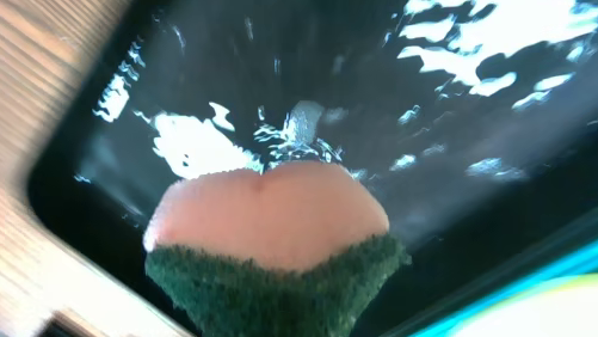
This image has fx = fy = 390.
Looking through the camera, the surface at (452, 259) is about 0.19 meters away.
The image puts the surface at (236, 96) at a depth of 0.18 meters.
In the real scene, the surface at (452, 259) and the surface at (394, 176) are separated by 0.05 meters, point to point.
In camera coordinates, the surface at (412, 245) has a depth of 0.21 meters.
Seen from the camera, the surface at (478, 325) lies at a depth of 0.22 meters.
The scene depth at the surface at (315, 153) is 0.19 meters.
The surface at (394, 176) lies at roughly 0.19 meters from the camera.
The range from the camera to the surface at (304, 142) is 0.19 meters.
